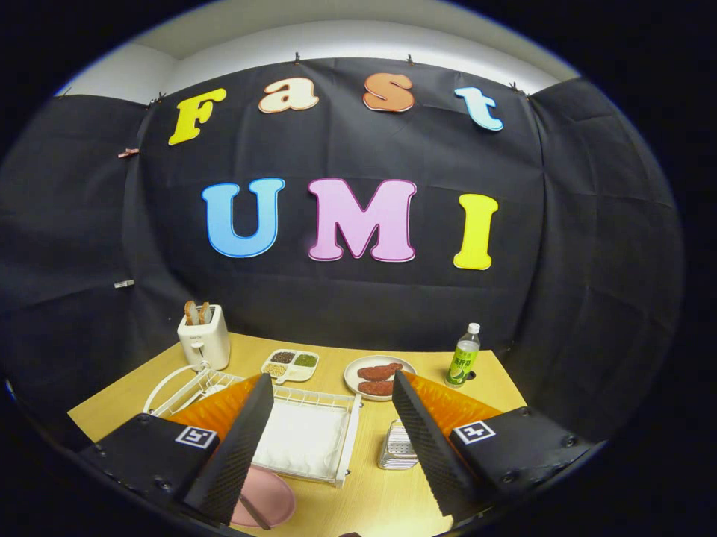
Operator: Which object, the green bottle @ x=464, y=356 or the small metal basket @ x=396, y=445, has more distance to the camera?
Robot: When the green bottle @ x=464, y=356 and the small metal basket @ x=396, y=445 are compared by camera distance, the farther is the green bottle.
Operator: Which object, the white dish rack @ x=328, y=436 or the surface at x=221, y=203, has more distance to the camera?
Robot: When the white dish rack @ x=328, y=436 and the surface at x=221, y=203 are compared by camera distance, the farther is the surface at x=221, y=203.
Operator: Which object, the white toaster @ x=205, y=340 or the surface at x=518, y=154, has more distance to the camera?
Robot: When the white toaster @ x=205, y=340 and the surface at x=518, y=154 are compared by camera distance, the farther is the surface at x=518, y=154.
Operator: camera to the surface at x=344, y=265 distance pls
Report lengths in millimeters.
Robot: In this image, the depth of the surface at x=344, y=265 is roughly 817 millimeters.
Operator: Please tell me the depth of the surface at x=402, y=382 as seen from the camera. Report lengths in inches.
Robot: Measured from the camera, the surface at x=402, y=382 is 4.9 inches away.
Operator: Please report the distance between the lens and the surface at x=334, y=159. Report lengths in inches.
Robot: The estimated depth of the surface at x=334, y=159 from the camera is 29.4 inches.
